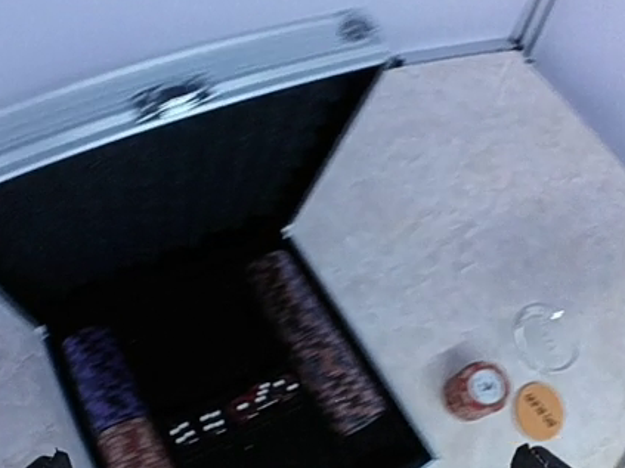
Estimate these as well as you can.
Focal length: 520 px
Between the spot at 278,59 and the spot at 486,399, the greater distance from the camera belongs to the spot at 486,399.
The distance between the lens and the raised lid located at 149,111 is 177 millimeters.
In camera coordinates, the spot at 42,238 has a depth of 223 millimeters.
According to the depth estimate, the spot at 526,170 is 539 millimeters from the camera.
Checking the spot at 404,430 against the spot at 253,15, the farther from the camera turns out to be the spot at 253,15.
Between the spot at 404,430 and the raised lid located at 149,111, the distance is 264 millimeters.
